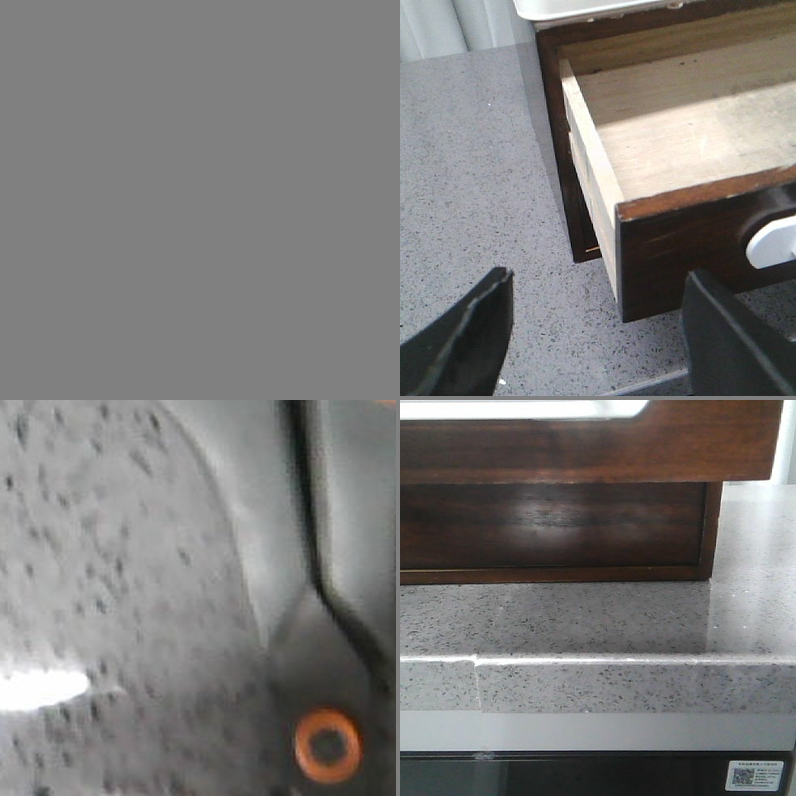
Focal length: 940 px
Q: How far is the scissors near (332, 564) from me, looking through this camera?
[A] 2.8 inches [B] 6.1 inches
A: B
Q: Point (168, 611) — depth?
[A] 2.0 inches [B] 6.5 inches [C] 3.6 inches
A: B
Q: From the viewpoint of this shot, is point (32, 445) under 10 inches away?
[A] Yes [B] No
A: A
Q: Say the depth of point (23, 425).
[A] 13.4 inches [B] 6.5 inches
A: B
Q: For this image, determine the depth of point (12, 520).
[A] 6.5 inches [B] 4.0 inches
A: A
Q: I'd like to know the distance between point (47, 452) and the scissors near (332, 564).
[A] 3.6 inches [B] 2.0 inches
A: B
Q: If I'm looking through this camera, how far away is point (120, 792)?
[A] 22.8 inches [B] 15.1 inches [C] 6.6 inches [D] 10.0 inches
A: C
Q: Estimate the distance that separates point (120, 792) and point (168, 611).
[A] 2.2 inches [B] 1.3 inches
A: B
